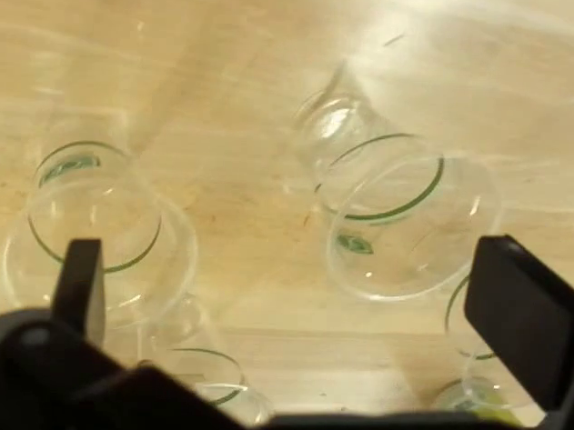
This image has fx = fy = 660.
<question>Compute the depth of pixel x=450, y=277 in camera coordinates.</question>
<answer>55.3 cm</answer>
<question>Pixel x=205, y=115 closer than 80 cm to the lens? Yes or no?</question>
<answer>yes</answer>
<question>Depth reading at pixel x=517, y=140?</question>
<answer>48.8 cm</answer>
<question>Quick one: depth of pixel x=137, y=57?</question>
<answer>36.7 cm</answer>
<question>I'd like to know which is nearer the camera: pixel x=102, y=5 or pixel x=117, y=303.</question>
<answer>pixel x=102, y=5</answer>
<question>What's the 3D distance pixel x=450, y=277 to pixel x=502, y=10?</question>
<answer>21.6 cm</answer>
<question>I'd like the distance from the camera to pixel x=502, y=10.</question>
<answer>42.4 cm</answer>
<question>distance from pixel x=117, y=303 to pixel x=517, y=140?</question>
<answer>30.1 cm</answer>
